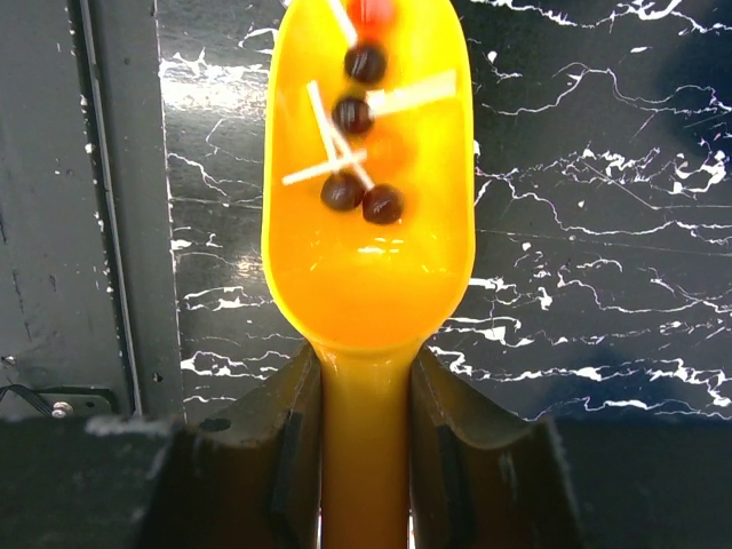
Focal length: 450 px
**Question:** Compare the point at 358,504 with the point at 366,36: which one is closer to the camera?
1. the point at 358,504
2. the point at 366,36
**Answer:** 1

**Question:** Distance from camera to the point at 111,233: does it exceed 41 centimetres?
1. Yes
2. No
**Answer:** 2

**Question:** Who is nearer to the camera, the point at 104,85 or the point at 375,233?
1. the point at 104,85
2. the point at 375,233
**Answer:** 2

